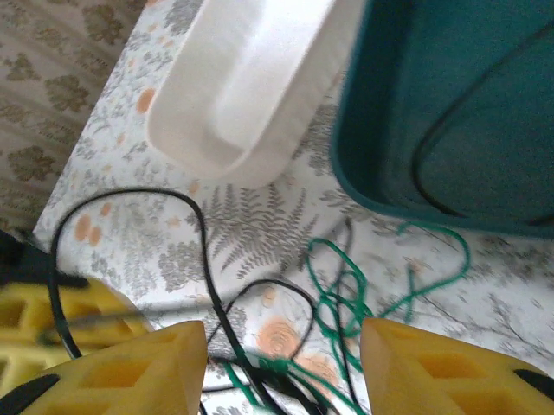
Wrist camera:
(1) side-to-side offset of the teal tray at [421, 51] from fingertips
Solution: Maybe 11.4 centimeters right.
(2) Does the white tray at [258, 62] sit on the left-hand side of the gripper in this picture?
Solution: yes
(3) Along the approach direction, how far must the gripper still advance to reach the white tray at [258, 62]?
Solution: Still 33.2 centimeters.
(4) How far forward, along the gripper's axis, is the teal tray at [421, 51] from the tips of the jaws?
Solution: About 22.3 centimeters.
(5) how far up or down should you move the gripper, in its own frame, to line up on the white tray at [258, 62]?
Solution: Move the gripper 5.9 centimeters up.
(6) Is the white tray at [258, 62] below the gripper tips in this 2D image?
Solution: No.
